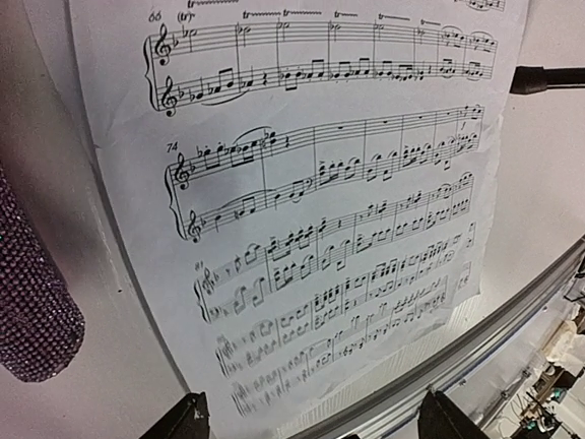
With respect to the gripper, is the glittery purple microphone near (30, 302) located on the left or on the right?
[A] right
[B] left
B
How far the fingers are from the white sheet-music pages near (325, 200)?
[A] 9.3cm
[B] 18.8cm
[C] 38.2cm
A
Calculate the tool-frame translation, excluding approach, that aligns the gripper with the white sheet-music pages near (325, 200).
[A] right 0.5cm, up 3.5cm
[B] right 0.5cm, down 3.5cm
A
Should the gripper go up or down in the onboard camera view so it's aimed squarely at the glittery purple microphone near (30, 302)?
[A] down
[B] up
B
